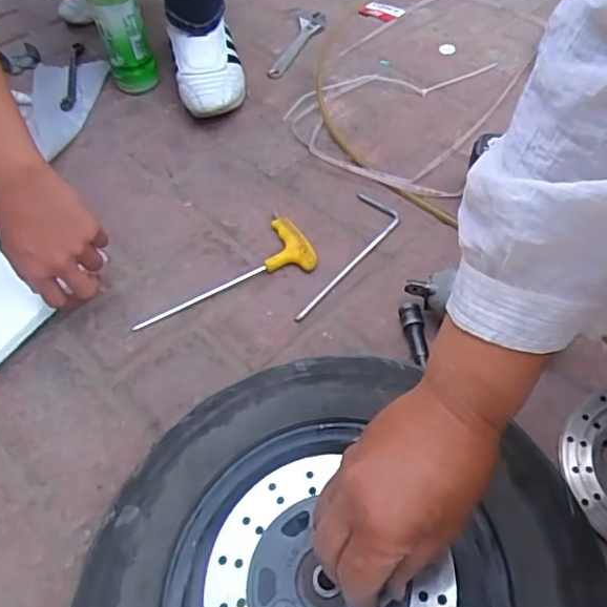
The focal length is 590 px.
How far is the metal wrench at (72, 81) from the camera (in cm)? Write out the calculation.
Opposite edges: (80, 43), (66, 112)
Real size across the line of sight ≈ 11.1 cm
Size in pixels = √((80 − 66)² + (112 − 43)²) = 70 px
Depth = focal length × real size / size in pixels = 590 × 11.1 / 70 = 93.6 cm
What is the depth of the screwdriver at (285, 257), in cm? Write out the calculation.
Opposite edges: (134, 326), (318, 263)
Real size across the line of sight ≈ 21.7 cm
Size in pixels = √((318 − 134)² + (326 − 263)²) = 194 px
Depth = focal length × real size / size in pixels = 590 × 21.7 / 194 = 66.0 cm
